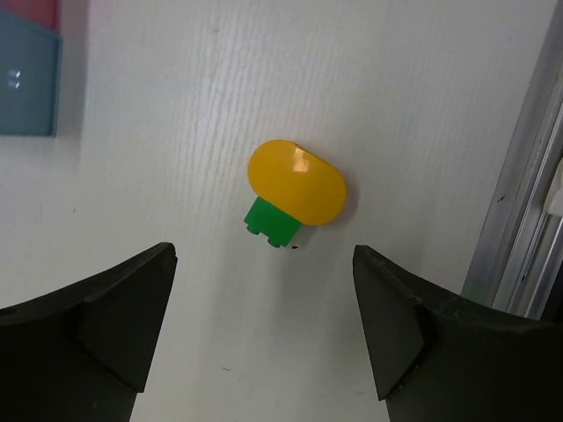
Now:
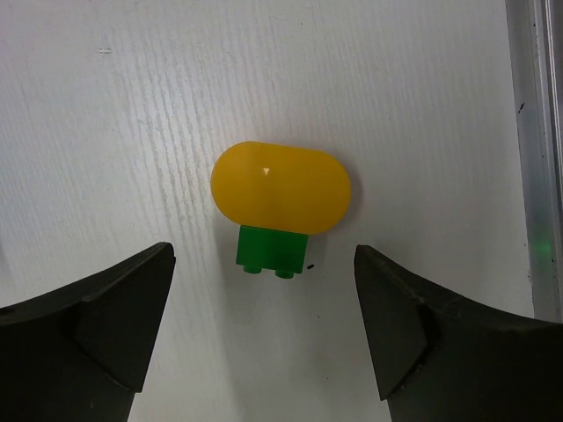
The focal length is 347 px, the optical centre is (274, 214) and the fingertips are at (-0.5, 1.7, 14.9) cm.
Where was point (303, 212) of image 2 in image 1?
[304, 205]
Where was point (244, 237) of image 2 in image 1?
[257, 205]
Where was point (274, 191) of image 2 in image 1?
[292, 182]
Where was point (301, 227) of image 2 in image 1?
[300, 215]
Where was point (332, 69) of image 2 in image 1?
[371, 112]
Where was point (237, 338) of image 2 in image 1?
[221, 275]
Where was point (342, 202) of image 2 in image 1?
[335, 209]
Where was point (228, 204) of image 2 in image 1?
[256, 178]
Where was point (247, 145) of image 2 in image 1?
[286, 143]
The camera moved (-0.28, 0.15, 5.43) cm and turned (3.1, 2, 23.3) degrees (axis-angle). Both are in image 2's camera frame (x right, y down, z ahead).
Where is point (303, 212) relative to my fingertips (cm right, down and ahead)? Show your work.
Same point in image 1: (304, 205)
Lens distortion: small, but the shift is too small to rely on once the turn is undone
Estimated depth: about 15.7 cm
Right of the camera = (x - centre x) * depth / focal length = (303 - 274) * 15.7 / 347 = 1.3 cm
Down from the camera = (y - centre y) * depth / focal length = (212 - 214) * 15.7 / 347 = -0.1 cm
Offset = (right, down, depth) - fingertips = (1.3, -0.1, 15.7) - (-0.5, 1.7, 14.9) = (1.8, -1.8, 0.8) cm
If I closed now, would that point be between the fingertips? no
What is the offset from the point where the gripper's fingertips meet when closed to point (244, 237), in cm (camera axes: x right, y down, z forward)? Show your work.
Same point in image 1: (257, 205)
Lens distortion: small
With the camera's turn undone = (257, 205) rotated by (-3.1, -2, -23.3) degrees = (247, 233)
Shift in y = 233 - 237 = -4 px, too small to triangulate
Estimated depth: about 16.4 cm
Right of the camera = (x - centre x) * depth / focal length = (244 - 274) * 16.4 / 347 = -1.4 cm
Down from the camera = (y - centre y) * depth / focal length = (237 - 214) * 16.4 / 347 = 1.1 cm
Offset = (right, down, depth) - fingertips = (-1.4, 1.1, 16.4) - (-0.5, 1.7, 14.9) = (-0.9, -0.6, 1.5) cm
If I closed now, would that point be between the fingertips? maybe
